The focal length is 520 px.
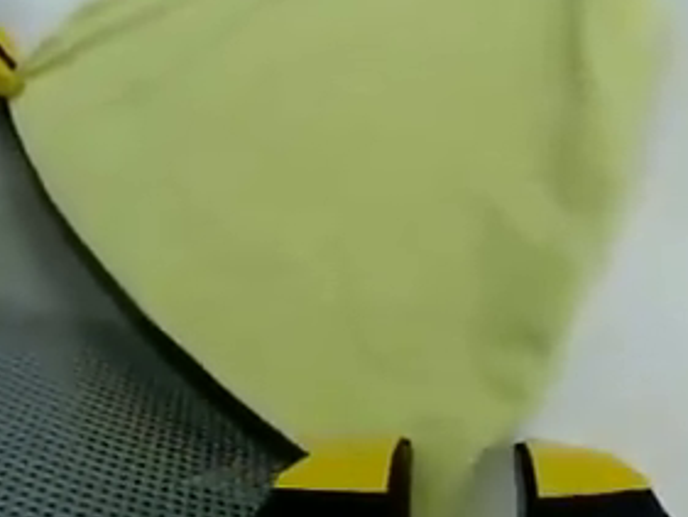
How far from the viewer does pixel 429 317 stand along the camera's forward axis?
0.438 feet

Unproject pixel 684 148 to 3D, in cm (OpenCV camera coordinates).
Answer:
(10.2, -3.3, 13.1)

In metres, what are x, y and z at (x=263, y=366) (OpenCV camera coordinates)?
(-0.024, 0.031, 0.146)

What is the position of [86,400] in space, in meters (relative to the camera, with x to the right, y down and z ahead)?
(-0.099, 0.054, 0.175)

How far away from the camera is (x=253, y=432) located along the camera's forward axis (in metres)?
0.149

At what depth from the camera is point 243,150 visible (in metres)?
0.182

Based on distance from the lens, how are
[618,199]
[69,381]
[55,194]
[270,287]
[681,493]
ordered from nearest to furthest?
1. [681,493]
2. [618,199]
3. [270,287]
4. [69,381]
5. [55,194]

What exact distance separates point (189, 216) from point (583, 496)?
148 mm

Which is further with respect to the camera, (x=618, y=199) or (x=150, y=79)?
(x=150, y=79)

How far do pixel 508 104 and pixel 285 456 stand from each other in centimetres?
12.7

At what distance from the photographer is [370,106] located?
170mm

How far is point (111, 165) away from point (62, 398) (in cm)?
9.8

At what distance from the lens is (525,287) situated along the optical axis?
0.416 feet

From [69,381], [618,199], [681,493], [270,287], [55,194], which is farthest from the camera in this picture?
[55,194]

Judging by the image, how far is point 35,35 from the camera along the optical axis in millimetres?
338

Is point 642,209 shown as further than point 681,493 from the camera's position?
Yes

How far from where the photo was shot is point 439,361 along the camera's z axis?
128 millimetres

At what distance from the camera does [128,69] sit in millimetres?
241

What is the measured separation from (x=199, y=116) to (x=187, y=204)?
0.042m

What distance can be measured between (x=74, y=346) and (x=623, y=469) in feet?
0.627

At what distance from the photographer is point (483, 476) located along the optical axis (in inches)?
4.52

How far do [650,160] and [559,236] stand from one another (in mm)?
42
